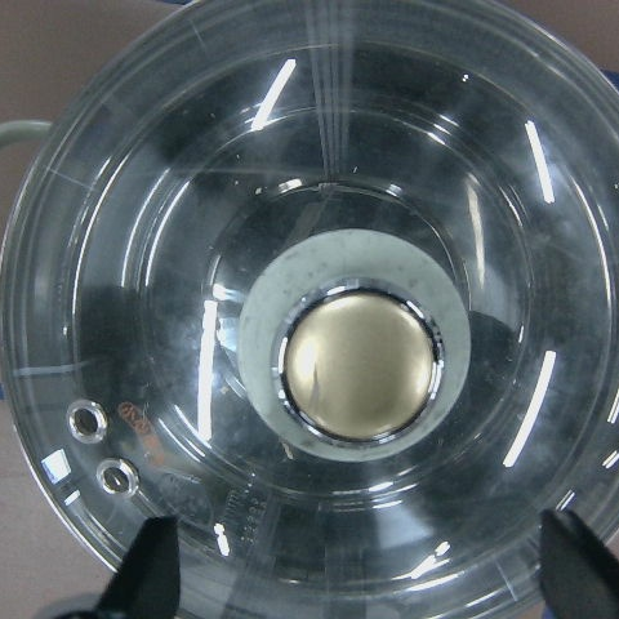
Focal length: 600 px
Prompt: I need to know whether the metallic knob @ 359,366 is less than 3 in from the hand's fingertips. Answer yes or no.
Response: yes

